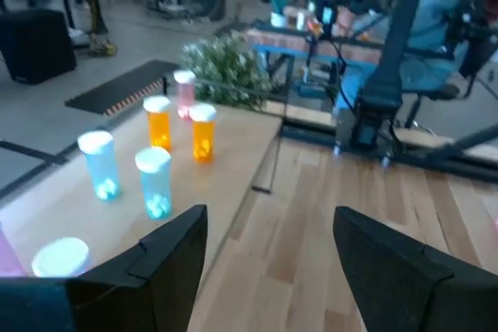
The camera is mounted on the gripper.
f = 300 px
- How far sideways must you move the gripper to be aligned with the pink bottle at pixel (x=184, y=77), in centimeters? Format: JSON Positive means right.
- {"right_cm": -9.9}
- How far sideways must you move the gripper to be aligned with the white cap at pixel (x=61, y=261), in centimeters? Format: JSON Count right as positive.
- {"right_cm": -11.1}
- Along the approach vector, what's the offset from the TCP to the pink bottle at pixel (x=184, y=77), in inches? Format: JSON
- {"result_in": 12.9}
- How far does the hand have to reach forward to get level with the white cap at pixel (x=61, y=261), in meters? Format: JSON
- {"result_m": 0.036}
